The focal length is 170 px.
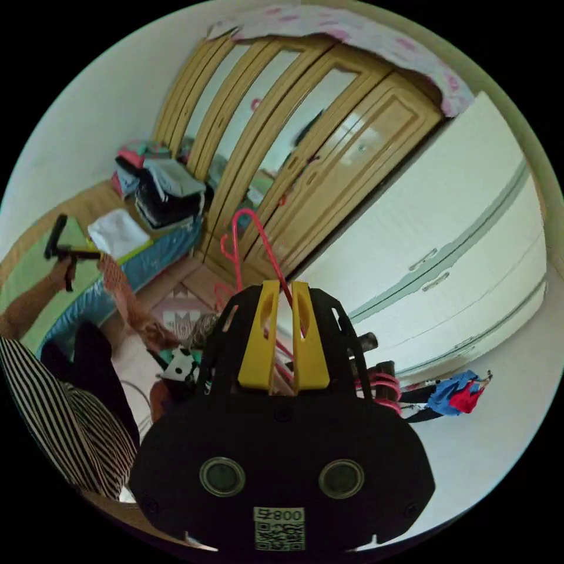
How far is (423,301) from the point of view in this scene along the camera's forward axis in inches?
49.27

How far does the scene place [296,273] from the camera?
1635mm

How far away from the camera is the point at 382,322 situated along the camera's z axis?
1.572 meters

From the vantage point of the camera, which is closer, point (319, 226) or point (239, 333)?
point (239, 333)

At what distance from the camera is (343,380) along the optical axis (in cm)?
6.0

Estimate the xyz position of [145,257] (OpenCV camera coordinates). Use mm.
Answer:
(-1081, -238, 1013)

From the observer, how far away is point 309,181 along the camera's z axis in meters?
1.081

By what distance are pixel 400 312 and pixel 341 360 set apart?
1.791 meters

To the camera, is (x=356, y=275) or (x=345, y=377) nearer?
(x=345, y=377)

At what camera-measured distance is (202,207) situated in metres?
1.385

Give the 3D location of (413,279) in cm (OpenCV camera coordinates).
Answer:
(110.9, -7.1, 116.9)

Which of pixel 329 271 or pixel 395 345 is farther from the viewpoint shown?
pixel 395 345

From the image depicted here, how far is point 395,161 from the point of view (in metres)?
0.810

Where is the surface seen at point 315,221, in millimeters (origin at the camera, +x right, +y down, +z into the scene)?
(256, -543, 1280)

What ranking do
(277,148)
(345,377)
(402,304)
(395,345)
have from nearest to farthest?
(345,377) → (277,148) → (402,304) → (395,345)

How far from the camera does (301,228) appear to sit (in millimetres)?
1346

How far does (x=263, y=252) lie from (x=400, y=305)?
1430mm

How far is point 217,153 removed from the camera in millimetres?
1172

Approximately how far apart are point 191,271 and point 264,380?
2.094m

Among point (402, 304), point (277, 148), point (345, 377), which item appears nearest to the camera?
point (345, 377)

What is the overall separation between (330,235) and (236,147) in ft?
3.580

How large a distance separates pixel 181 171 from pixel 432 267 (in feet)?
7.596

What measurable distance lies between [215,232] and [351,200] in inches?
52.97
